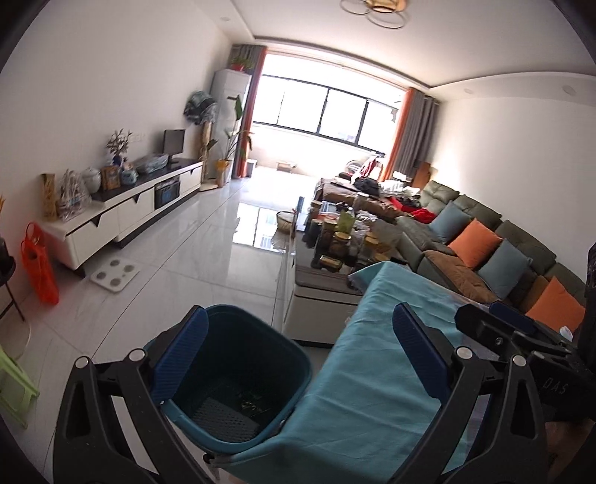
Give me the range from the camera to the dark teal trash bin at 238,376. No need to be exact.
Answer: about 37cm
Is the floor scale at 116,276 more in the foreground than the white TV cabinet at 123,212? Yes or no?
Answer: yes
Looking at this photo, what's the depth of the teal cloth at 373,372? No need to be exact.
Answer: about 24cm
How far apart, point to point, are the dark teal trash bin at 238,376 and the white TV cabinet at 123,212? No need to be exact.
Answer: about 160cm
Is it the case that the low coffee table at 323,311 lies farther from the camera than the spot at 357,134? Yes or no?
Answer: no
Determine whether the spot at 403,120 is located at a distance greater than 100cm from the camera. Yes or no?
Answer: yes
